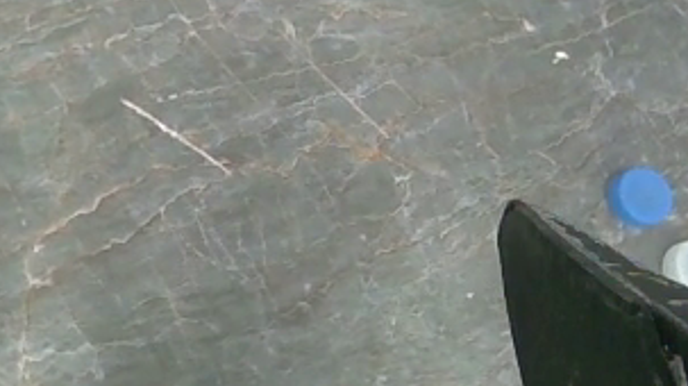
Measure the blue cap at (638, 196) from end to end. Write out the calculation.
Physical size ≈ 3.7 cm
Endpoints: (607, 196), (673, 196)
Size in pixels = 673 − 607 = 66 px
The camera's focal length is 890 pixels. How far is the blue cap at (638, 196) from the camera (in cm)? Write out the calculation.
Depth = focal length × physical size / size in pixels = 890 × 3.7 / 66 = 49.9 cm
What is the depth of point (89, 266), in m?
0.428
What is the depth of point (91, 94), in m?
0.457
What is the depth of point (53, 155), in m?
0.443
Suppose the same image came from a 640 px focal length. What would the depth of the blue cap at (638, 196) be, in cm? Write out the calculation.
Depth = focal length × physical size / size in pixels = 640 × 3.7 / 66 = 35.9 cm
